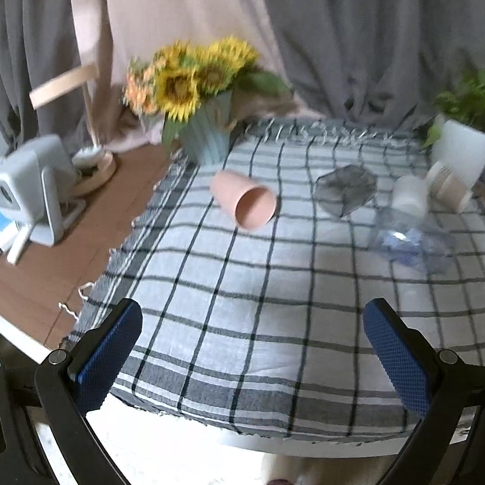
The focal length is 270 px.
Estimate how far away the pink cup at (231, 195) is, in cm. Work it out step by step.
Physical size ≈ 11.5 cm
Opposite edges: (210, 184), (272, 216)
Size in pixels = sqrt((272 - 210)^2 + (216 - 184)^2) = 70 px
Distance = focal length * physical size / size in pixels = 270 * 11.5 / 70 = 44.4 cm
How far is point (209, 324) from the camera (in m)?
0.304
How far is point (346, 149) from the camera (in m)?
0.595
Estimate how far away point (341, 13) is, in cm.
40.9
